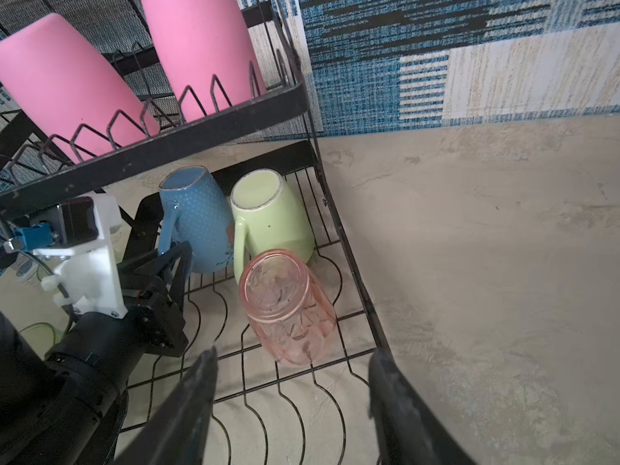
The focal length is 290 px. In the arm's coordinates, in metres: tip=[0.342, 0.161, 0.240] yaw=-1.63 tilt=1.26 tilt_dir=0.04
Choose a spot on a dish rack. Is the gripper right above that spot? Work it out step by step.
Dish rack: pixel (273, 396)
Going straight down, the gripper lands at: (364, 458)
Gap right in the image: about -0.083 m
Gap up in the image: about 0.046 m
Image right, in the arm's axes = (cos(yaw), sin(yaw)) = (cos(-1.63), sin(-1.63)) = (-0.059, -0.998)
Image up, in the arm's axes = (-sin(yaw), cos(yaw)) = (0.998, -0.059)
Move = gap right * image right + gap up * image up = -0.083 * (-0.059, -0.998) + 0.046 * (0.998, -0.059) = (0.051, 0.080) m
New position = tip + move = (0.342, 0.161) + (0.051, 0.080) = (0.393, 0.241) m
Distance to move = sqrt(0.051^2 + 0.080^2) = 0.095 m
Lined up (within 0.02 m)? 0.095 >= 0.02, so no
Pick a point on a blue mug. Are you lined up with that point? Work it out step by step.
Blue mug: pixel (197, 221)
Going straight down, the gripper lands at: (364, 458)
Gap right in the image: about -0.147 m
Gap up in the image: about 0.188 m
Image right, in the arm's axes = (cos(yaw), sin(yaw)) = (cos(-1.63), sin(-1.63)) = (-0.059, -0.998)
Image up, in the arm's axes = (-sin(yaw), cos(yaw)) = (0.998, -0.059)
Move = gap right * image right + gap up * image up = -0.147 * (-0.059, -0.998) + 0.188 * (0.998, -0.059) = (0.196, 0.136) m
New position = tip + move = (0.342, 0.161) + (0.196, 0.136) = (0.538, 0.297) m
Distance to move = sqrt(0.196^2 + 0.136^2) = 0.239 m
Lined up (within 0.02 m)? 0.239 >= 0.02, so no
